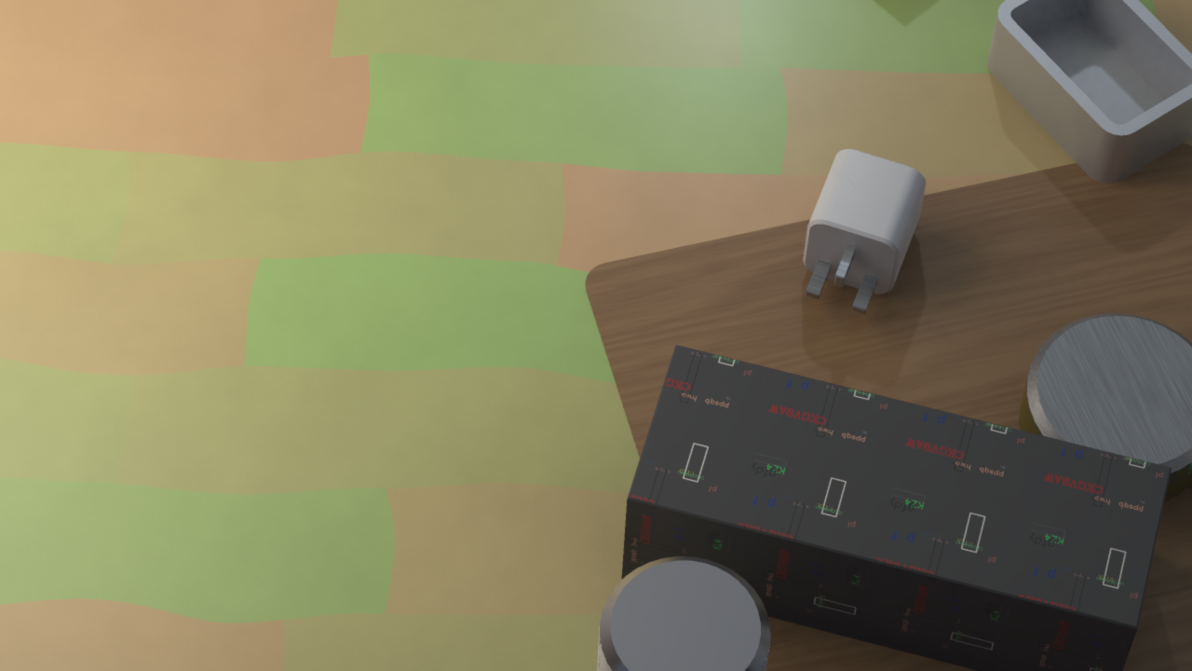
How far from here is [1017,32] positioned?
1.536 m

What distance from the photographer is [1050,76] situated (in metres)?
1.524

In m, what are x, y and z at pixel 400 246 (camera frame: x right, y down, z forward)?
(-0.089, -0.041, 1.509)

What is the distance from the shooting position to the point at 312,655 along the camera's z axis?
54.97 inches

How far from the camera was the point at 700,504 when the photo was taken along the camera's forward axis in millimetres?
1358

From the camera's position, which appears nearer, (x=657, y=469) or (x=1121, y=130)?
(x=657, y=469)

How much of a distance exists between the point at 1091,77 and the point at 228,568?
475 mm

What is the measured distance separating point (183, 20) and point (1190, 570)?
539 millimetres

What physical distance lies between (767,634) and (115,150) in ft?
1.439

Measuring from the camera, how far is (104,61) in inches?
61.49

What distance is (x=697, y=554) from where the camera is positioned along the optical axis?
1381mm

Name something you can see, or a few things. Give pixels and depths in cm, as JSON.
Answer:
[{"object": "charger", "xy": [862, 225], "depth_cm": 146.8}, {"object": "tray", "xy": [1096, 79], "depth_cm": 156.6}]

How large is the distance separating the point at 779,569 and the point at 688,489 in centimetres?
5.2

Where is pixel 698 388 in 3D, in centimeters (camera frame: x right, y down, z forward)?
(4.3, 2.2, 138.9)

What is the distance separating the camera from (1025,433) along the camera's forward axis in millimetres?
1381

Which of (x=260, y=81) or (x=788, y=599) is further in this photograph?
(x=260, y=81)

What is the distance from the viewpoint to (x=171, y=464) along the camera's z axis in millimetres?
1444

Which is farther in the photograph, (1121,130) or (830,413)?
(1121,130)
